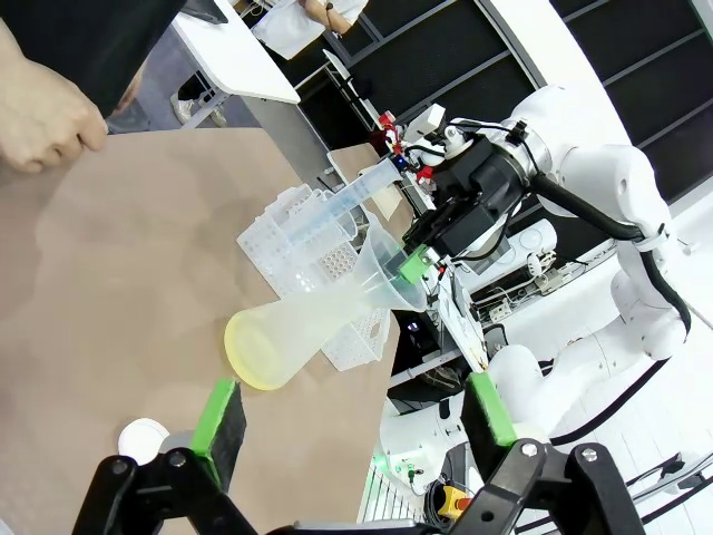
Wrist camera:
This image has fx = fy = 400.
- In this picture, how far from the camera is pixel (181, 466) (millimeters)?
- About 91 mm from the camera.
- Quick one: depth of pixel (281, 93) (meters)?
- I'd say 1.18 m.
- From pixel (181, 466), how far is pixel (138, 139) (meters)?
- Somewhere around 0.51 m.
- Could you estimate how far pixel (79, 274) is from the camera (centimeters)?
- Roughly 31 cm from the viewpoint.
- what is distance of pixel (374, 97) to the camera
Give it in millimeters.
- Maybe 4126 mm.
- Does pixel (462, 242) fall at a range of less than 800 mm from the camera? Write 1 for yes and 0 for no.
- 1
